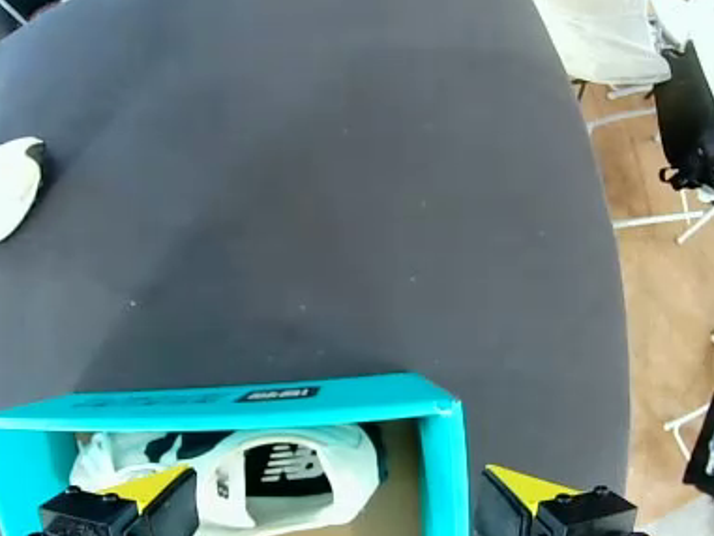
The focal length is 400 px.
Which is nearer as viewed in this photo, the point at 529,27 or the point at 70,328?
the point at 70,328

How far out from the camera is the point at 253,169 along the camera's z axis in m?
0.36

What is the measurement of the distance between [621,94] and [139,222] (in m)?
1.67

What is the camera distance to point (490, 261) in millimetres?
352

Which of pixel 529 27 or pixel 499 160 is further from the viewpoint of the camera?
pixel 529 27

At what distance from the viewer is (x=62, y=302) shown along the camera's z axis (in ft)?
1.13

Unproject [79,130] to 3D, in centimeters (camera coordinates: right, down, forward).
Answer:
(-33.2, -18.2, 37.8)

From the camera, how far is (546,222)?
14.15 inches

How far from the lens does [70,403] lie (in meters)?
0.27

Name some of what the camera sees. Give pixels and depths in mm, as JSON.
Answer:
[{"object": "counter", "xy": [306, 163], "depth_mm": 366}]

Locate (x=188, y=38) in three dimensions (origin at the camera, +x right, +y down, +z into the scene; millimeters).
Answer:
(-198, -289, 396)

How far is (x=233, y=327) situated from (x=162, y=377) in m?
0.09

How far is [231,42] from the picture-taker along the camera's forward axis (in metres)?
0.39

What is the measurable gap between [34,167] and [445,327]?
0.48m

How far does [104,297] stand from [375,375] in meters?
0.28

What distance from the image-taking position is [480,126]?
0.38 meters

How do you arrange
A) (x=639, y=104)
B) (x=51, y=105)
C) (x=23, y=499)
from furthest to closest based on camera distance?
(x=639, y=104), (x=51, y=105), (x=23, y=499)

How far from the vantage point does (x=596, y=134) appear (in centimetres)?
123.4
